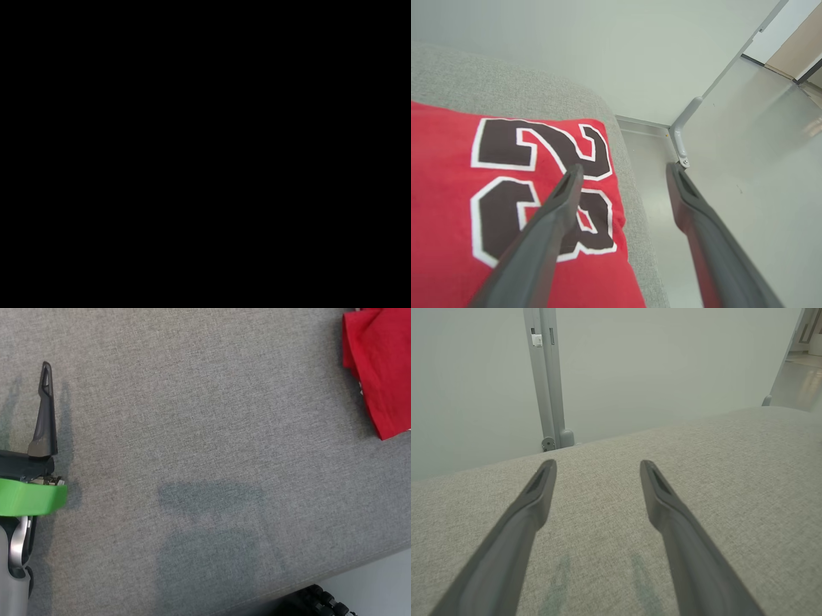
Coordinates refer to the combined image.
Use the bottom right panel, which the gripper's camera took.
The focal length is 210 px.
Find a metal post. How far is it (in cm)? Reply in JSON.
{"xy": [547, 380], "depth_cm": 51.9}
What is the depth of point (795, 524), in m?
0.159
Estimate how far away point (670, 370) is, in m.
0.652
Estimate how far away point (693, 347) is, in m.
0.640
